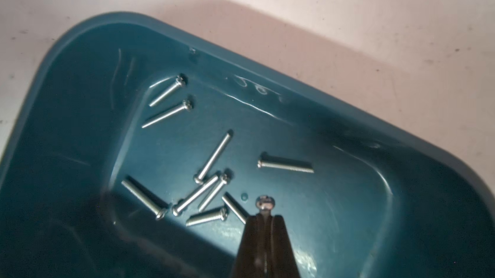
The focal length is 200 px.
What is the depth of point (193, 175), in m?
0.160
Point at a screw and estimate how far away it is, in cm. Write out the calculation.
Position in the image: (159, 211)
Endpoints: (129, 181), (163, 216)
Size in the image = √((163 - 129)² + (216 - 181)²) = 49 px
Physical size ≈ 3.9 cm
Distance from the camera = focal length · physical size / size in the image = 200 · 3.9 / 49 = 15.9 cm
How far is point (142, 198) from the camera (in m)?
0.162
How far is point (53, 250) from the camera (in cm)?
13.0
